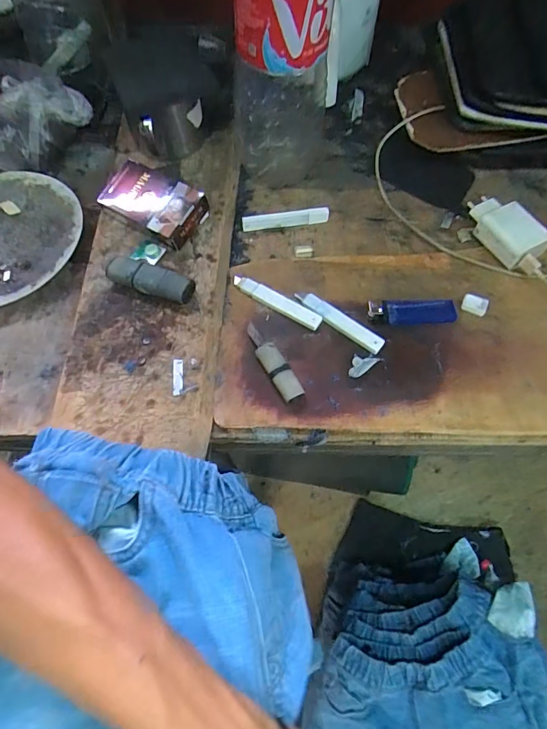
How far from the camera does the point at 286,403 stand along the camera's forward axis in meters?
0.37

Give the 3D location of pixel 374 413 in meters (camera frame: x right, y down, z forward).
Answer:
(0.085, 0.041, 0.373)

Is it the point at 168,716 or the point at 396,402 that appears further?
the point at 396,402

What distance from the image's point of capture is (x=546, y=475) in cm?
113.1

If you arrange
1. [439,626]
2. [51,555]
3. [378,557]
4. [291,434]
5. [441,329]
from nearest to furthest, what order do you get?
[51,555] → [291,434] → [441,329] → [439,626] → [378,557]

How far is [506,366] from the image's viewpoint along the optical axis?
396 mm

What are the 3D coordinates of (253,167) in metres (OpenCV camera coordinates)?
(-0.023, -0.223, 0.501)

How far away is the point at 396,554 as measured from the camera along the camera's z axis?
104.2cm

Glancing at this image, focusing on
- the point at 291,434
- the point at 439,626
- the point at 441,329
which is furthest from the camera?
the point at 439,626

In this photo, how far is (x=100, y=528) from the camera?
0.30 metres

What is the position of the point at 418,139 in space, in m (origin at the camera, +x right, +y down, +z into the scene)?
(0.153, -0.237, 0.466)

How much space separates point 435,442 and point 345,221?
248 mm

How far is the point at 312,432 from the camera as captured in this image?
37.0 cm

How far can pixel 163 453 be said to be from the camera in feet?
1.09

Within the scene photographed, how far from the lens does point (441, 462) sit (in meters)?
1.12

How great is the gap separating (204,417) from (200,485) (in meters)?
0.06

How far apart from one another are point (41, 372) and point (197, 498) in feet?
0.62

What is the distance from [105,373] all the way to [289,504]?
2.807 ft

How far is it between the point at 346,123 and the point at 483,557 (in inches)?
38.60

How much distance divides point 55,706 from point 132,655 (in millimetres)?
73

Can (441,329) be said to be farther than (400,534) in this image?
No

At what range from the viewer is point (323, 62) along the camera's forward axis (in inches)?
15.70

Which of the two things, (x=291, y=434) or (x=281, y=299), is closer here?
(x=291, y=434)
